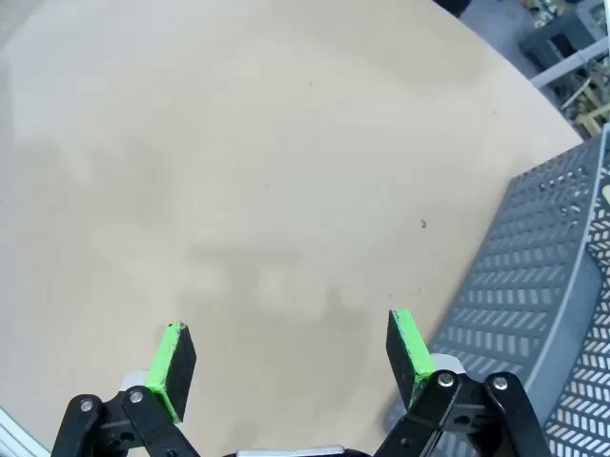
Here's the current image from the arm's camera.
Question: camera to the point at (147, 118) distance pls
Answer: about 24.6 centimeters

Question: Check if the point at (204, 236) is closer to camera than the point at (151, 428).
Answer: nope

Question: Distance from camera to the point at (305, 241): does it exceed 45 centimeters?
Answer: nope

